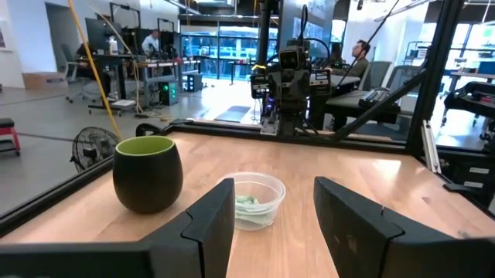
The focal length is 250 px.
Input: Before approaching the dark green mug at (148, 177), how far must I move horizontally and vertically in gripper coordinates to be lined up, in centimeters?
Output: 15.4 centimeters left; 11.4 centimeters down
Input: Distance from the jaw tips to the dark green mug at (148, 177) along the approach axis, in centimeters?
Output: approx. 22.0 centimeters
